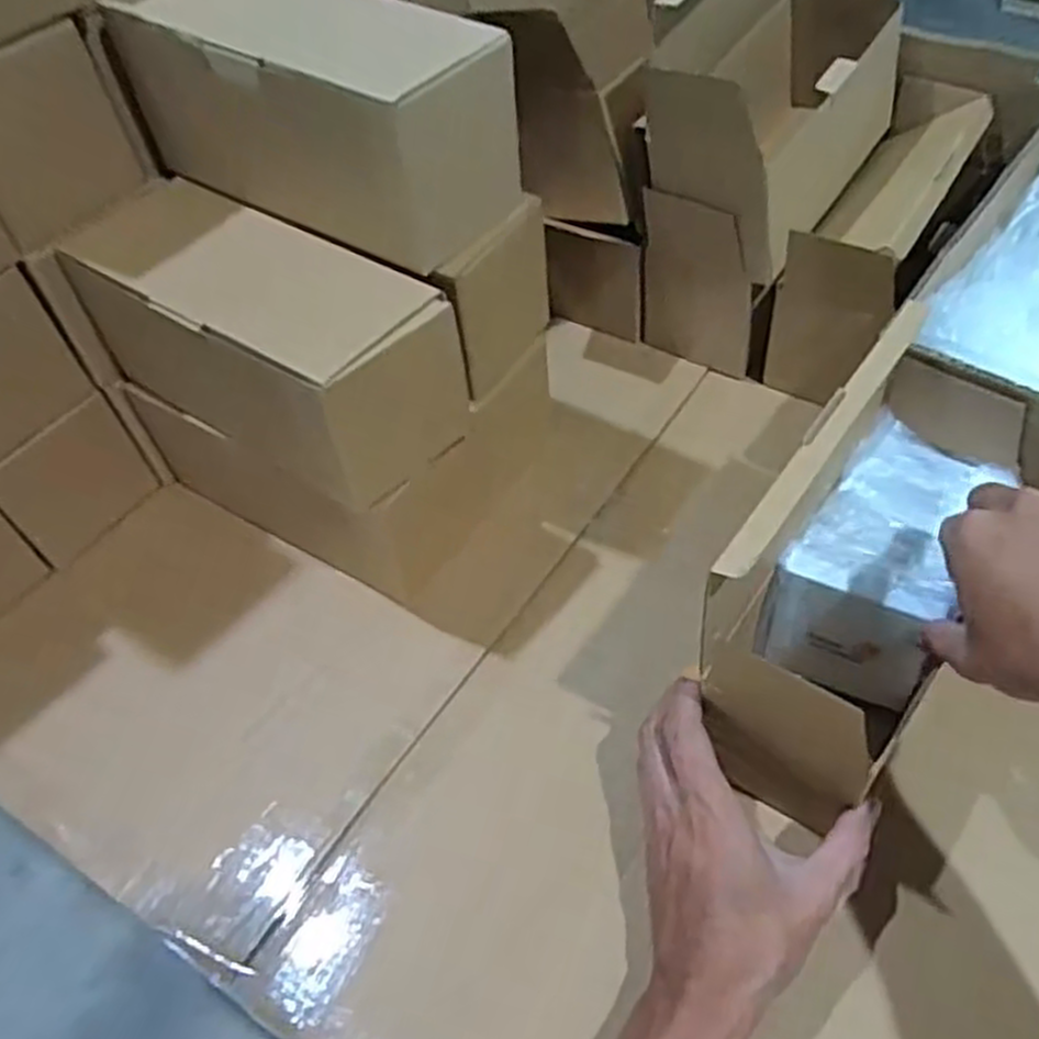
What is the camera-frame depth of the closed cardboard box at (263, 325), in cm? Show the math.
Edges: (91, 225), (460, 438)
Real span parallel to the image plane ≈ 26.1 cm
Apparent span = √((460 - 91)² + (438 - 225)²) = 426 px
Focal length ≈ 870 px
Distance = focal length · real span / apparent span = 870 · 26.1 / 426 = 53.3 cm
